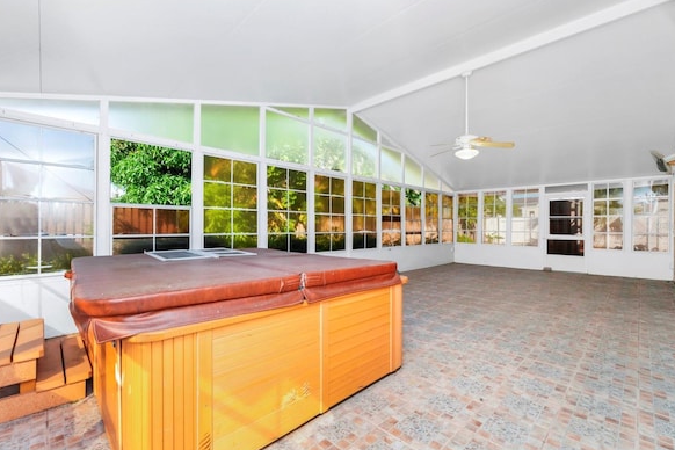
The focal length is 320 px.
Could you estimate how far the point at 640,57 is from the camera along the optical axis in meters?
4.55

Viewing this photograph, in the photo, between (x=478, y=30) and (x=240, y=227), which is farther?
(x=240, y=227)

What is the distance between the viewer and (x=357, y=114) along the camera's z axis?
751cm

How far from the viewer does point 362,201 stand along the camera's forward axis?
7677mm

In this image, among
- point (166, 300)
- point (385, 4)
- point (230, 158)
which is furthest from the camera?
point (230, 158)

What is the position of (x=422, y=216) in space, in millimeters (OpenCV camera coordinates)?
(2476, -253, 9625)

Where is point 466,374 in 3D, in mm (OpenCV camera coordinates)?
(1124, 1304, 2884)

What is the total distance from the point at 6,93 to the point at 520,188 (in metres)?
11.1

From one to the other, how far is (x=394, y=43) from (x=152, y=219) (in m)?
3.93

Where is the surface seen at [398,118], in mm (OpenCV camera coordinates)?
(1359, -2399, 7409)

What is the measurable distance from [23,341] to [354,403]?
97.7 inches

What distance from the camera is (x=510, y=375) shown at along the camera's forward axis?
2887 mm

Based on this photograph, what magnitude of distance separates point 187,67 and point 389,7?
232cm

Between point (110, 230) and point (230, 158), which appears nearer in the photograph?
point (110, 230)

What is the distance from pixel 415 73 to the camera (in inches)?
207

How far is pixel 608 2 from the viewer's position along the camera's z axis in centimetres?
371

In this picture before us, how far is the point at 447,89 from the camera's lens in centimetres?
594

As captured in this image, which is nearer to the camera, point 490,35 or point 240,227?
point 490,35

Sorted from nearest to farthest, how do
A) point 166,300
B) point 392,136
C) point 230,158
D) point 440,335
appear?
point 166,300
point 440,335
point 230,158
point 392,136

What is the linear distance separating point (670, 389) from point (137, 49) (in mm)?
5477

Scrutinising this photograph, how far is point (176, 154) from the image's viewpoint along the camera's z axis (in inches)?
180

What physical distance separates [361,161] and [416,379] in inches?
225

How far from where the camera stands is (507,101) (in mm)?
5984
